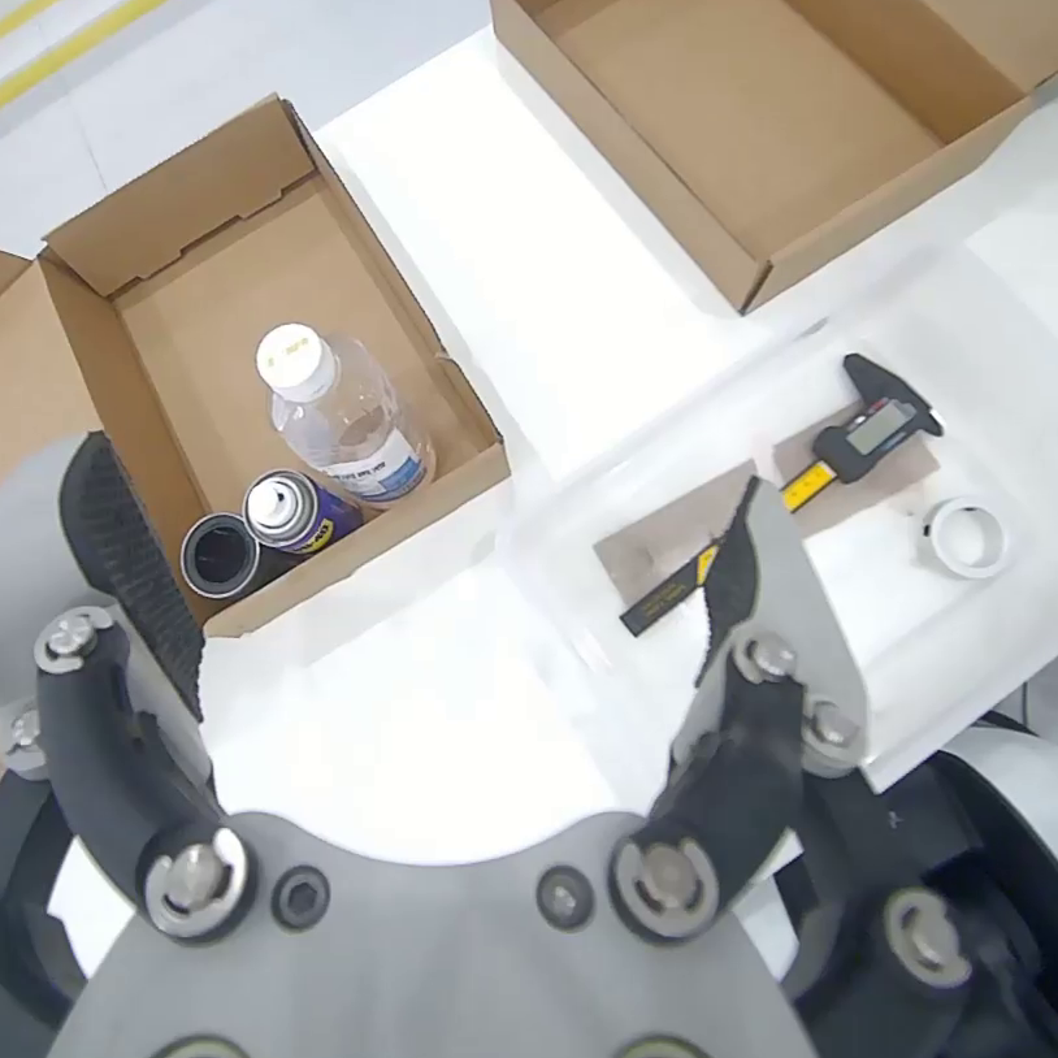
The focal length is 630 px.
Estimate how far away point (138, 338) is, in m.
0.494
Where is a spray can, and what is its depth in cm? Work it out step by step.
Location: (294, 512)
Edges: (249, 489), (334, 540)
Apparent size = √((334 − 249)² + (540 − 489)²) = 99 px
Real size ≈ 5.7 cm
Depth = focal length × real size ÷ apparent size = 630 × 5.7 ÷ 99 = 36.3 cm
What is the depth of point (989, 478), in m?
0.377
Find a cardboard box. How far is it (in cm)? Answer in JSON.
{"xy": [796, 26], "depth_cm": 47.0}
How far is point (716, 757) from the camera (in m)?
0.075
